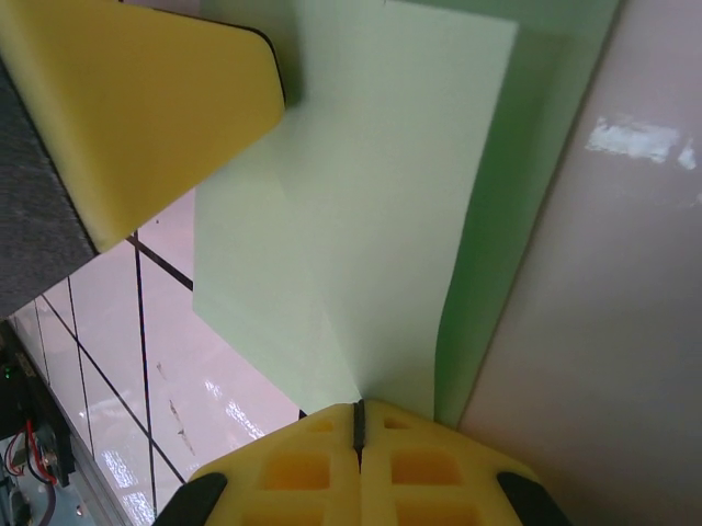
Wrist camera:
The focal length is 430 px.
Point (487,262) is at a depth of 6.9 centimeters.
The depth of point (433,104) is 7.0 centimeters.
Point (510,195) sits 6.4 centimeters from the camera.
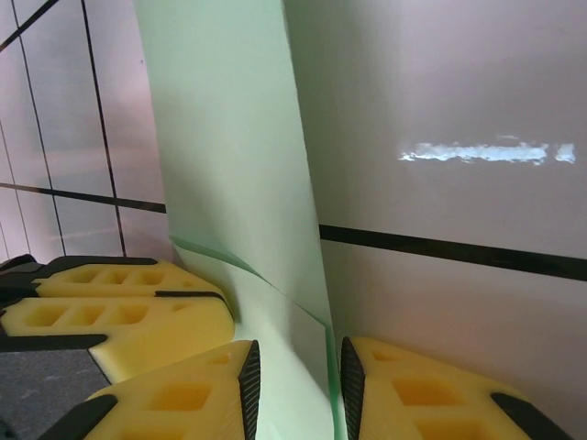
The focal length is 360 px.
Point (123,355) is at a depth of 9.4 centimeters.
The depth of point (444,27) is 6.8 centimeters.
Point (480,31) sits 6.4 centimeters from the camera.
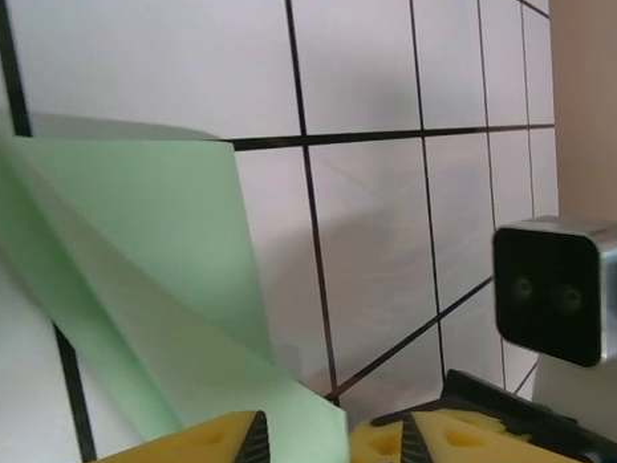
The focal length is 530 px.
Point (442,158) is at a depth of 29.2 centimeters.
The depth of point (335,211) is 21.0 centimeters.
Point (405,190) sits 25.7 centimeters from the camera.
